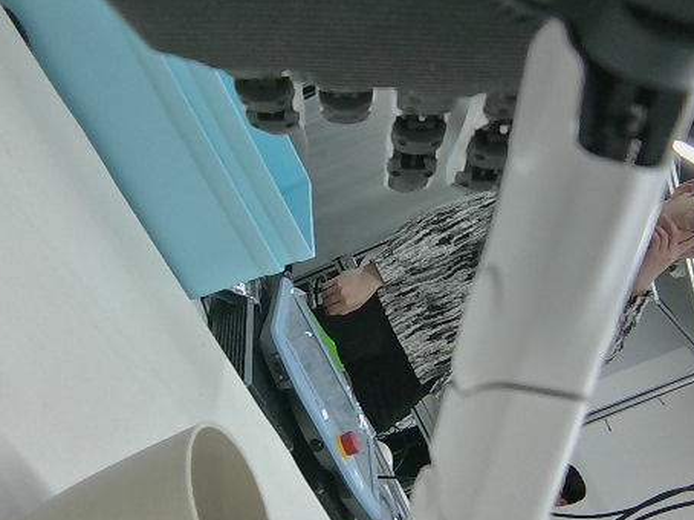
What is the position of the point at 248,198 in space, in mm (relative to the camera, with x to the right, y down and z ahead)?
(-84, -53, 605)

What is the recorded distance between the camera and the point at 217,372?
63.5 centimetres

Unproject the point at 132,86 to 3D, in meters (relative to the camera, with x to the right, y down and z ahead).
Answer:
(-0.170, -0.137, 0.558)

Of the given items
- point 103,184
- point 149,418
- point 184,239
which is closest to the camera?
point 149,418

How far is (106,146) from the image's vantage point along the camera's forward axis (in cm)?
57.9

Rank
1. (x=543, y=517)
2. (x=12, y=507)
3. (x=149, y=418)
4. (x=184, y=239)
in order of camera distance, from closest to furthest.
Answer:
(x=543, y=517), (x=12, y=507), (x=149, y=418), (x=184, y=239)

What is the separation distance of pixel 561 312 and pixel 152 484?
238mm

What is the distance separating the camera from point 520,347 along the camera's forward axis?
0.282 ft

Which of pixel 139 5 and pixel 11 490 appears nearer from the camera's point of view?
pixel 139 5

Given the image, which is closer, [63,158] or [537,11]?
[537,11]

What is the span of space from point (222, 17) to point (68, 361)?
0.376m

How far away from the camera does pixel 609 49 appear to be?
0.070 meters

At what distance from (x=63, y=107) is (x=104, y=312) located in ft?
0.582

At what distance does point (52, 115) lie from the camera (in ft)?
1.734

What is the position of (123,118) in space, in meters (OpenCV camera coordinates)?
(-0.180, -0.114, 0.569)

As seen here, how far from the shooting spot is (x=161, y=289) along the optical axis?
590mm

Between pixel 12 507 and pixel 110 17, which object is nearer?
pixel 12 507

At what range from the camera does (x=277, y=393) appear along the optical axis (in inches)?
32.70

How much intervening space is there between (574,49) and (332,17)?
0.028 m

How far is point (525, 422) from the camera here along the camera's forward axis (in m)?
0.089

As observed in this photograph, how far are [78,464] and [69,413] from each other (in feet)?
0.096

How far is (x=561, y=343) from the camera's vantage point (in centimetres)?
8.4

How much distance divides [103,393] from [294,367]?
0.414 m
